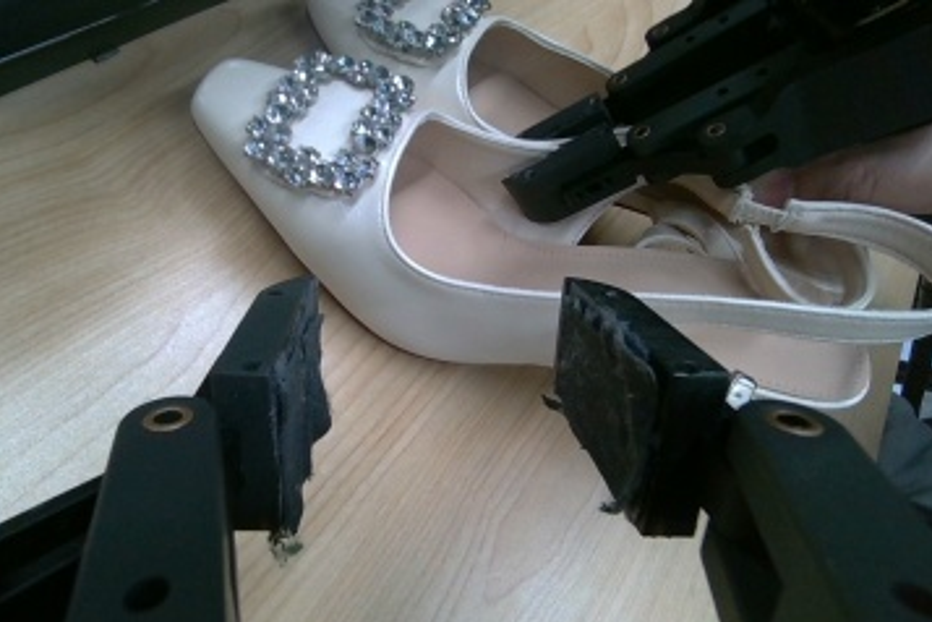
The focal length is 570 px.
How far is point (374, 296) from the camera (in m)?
0.18
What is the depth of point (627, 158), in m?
0.18
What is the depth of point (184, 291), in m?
0.18
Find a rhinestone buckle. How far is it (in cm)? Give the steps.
Position in the image: (332, 176)
Edge pixels: (275, 91), (382, 150)
Size in pixels = √((382 − 275)² + (150 − 91)²) = 122 px
Real size ≈ 3.9 cm
Distance = focal length × real size / size in pixels = 570 × 3.9 / 122 = 18.2 cm
